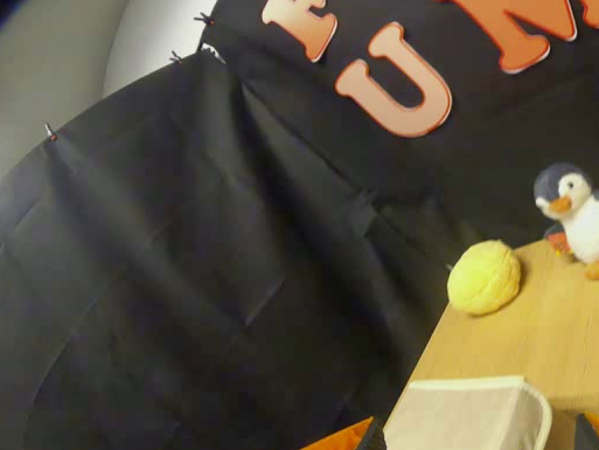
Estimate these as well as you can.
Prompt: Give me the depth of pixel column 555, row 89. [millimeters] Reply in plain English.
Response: Relative to the camera, pixel column 555, row 89 sits at a depth of 596 millimeters.

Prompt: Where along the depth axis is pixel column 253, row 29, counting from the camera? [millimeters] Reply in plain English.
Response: Pixel column 253, row 29 sits 1160 millimeters from the camera.

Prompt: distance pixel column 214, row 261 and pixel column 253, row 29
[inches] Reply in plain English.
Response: Pixel column 214, row 261 and pixel column 253, row 29 are 33.6 inches apart.

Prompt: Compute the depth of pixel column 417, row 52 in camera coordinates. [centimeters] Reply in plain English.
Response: Pixel column 417, row 52 lies at roughly 78.7 centimeters from the camera.

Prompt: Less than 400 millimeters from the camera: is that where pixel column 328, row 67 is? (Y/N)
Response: N.

